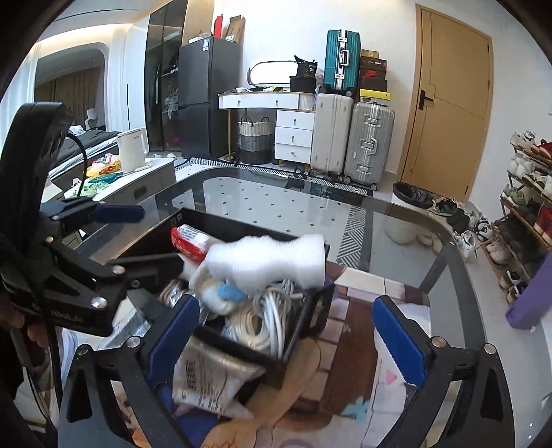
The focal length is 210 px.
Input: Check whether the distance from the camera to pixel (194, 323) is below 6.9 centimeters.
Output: No
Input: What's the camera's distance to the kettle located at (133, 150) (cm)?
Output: It's about 81 centimeters away.
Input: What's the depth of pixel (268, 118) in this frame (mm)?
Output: Roughly 2034 millimeters.
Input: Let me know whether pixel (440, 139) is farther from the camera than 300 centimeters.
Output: No
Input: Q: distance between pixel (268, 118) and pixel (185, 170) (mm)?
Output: About 1039 millimeters.
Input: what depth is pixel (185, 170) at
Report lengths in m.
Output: It's about 1.85 meters away.
